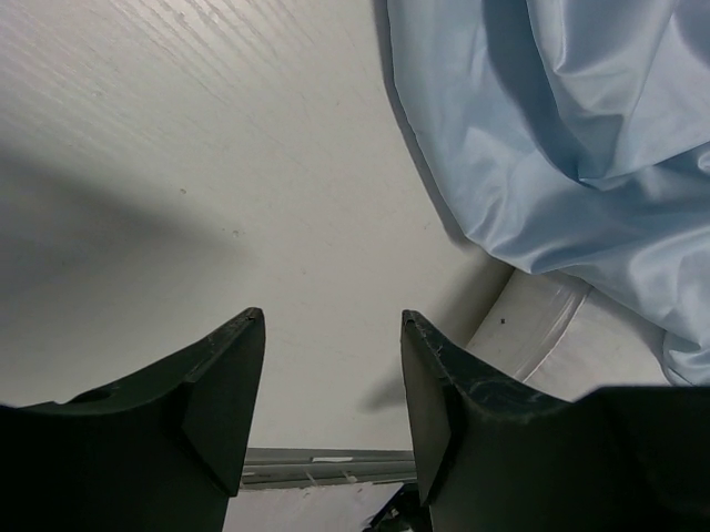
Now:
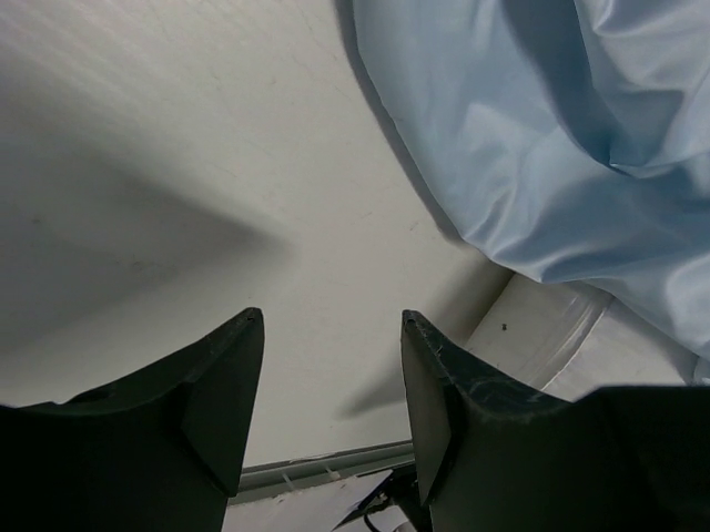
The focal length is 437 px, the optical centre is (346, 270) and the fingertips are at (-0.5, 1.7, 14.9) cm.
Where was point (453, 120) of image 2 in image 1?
[458, 137]
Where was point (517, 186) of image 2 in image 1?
[507, 194]
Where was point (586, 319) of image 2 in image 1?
[570, 305]
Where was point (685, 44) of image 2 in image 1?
[619, 81]
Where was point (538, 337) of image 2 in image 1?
[531, 324]
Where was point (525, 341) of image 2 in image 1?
[521, 329]
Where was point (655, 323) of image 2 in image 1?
[625, 302]
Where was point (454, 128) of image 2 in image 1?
[459, 143]
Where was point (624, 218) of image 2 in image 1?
[593, 220]
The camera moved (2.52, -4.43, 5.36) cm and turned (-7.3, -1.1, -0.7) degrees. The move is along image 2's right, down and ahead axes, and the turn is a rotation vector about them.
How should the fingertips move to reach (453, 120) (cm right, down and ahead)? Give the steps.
Match in image 1: (458, 137)
Lens distortion: small
With the camera's turn undone = (458, 137) rotated by (7.3, 1.1, 0.7) degrees = (475, 74)
Parallax in y = 74 - 120 = -46 px
Pixels from centre = 74 - 270 = -196 px
Depth = (focal length × move down - pixels from centre × move ahead) / parallax = (437 × (-4.43) - (-196) × 5.36) / (-46) = (-1935.91 - (-1050.56)) / (-46) = -885.35 / (-46) = 19.2 cm
Right of the camera = (x - centre x) × depth / focal length = (453 - 346) × 19.2 / 437 = 4.7 cm
Down from the camera = (y - centre y) × depth / focal length = (120 - 270) × 19.2 / 437 = -6.6 cm
Offset = (right, down, depth) - fingertips = (4.7, -6.6, 19.2) - (-0.5, 1.7, 14.9) = (5.2, -8.3, 4.3) cm
Between the fingers? no
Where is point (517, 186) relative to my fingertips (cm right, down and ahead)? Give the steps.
Match in image 1: (507, 194)
Lens distortion: small
With the camera's turn undone = (507, 194) rotated by (7.3, 1.1, 0.7) degrees = (523, 136)
Parallax in y = 136 - 186 = -50 px
Pixels from centre = 136 - 270 = -134 px
Depth = (focal length × move down - pixels from centre × move ahead) / parallax = (437 × (-4.43) - (-134) × 5.36) / (-50) = (-1935.91 - (-718.24)) / (-50) = -1217.67 / (-50) = 24.4 cm
Right of the camera = (x - centre x) × depth / focal length = (517 - 346) × 24.4 / 437 = 9.5 cm
Down from the camera = (y - centre y) × depth / focal length = (186 - 270) × 24.4 / 437 = -4.7 cm
Offset = (right, down, depth) - fingertips = (9.5, -4.7, 24.4) - (-0.5, 1.7, 14.9) = (10.0, -6.4, 9.5) cm
Between the fingers? no
